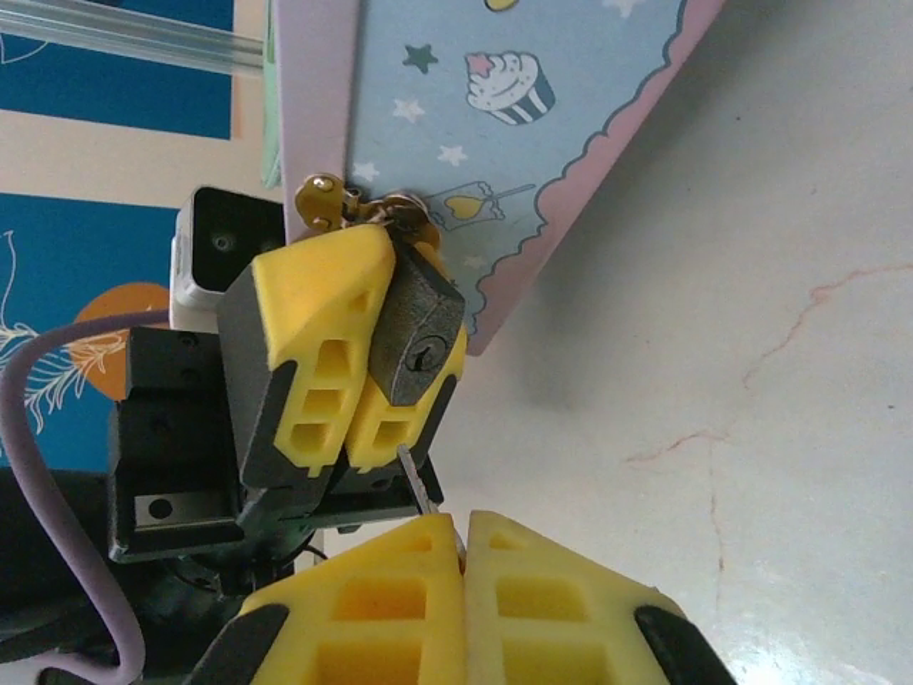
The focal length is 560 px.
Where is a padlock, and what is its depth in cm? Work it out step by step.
Position in the image: (417, 333)
Edge pixels: (405, 406), (428, 261)
Apparent size = √((428 - 405)² + (406 - 261)²) = 147 px
True size ≈ 3.6 cm
Distance from the camera = focal length × true size / apparent size = 560 × 3.6 / 147 = 13.7 cm
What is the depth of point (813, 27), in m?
0.128
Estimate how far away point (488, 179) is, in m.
0.136
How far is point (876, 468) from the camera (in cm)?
11.4
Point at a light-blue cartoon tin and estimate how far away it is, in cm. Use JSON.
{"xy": [471, 143], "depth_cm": 12.7}
